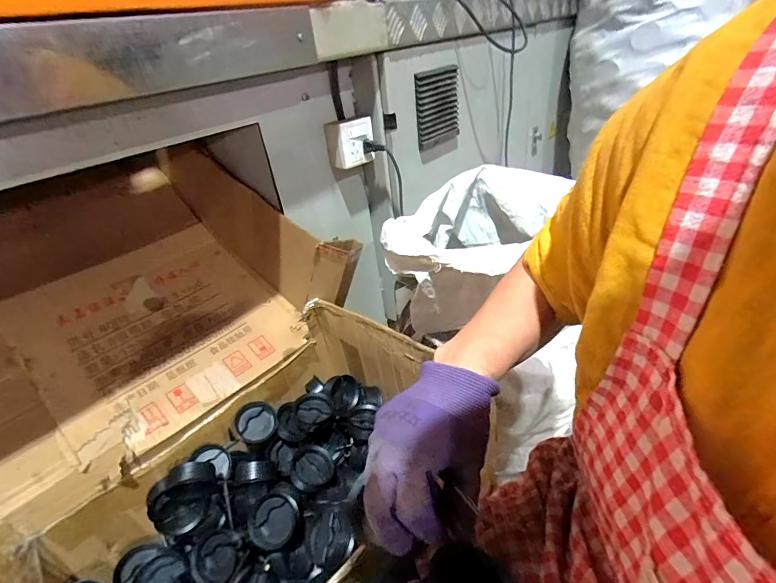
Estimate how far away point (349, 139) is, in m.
0.777
